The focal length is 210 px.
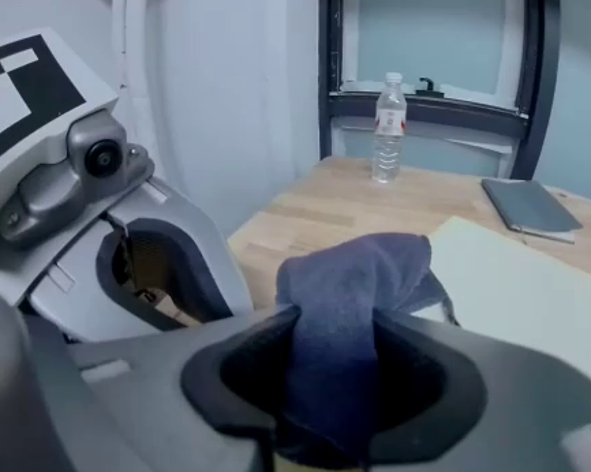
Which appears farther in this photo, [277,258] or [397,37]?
[397,37]

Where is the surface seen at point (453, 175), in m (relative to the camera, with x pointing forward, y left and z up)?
(0.425, -0.412, 0.152)

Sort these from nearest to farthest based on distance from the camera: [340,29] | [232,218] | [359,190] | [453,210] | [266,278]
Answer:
[266,278] < [453,210] < [359,190] < [340,29] < [232,218]

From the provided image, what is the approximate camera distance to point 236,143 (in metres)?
0.81

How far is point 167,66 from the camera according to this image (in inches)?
29.73

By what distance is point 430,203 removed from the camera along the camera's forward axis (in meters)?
0.33

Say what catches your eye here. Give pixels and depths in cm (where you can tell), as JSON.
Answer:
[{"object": "board", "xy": [539, 296]}, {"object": "cloth", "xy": [355, 281], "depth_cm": 10.2}]

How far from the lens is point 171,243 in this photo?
0.10 m

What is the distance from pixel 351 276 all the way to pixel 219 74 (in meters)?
0.92

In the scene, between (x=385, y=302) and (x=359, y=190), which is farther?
(x=359, y=190)

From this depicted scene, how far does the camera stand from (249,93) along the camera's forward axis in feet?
2.14

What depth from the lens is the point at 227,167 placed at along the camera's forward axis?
913 millimetres

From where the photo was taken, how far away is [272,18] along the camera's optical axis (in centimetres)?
45.5

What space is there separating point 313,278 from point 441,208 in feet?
1.08

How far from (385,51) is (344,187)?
0.74m

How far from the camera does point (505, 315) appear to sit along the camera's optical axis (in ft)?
0.30

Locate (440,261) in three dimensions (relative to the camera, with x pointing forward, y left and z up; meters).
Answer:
(0.146, -0.119, -0.025)

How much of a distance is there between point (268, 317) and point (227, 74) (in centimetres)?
88.6
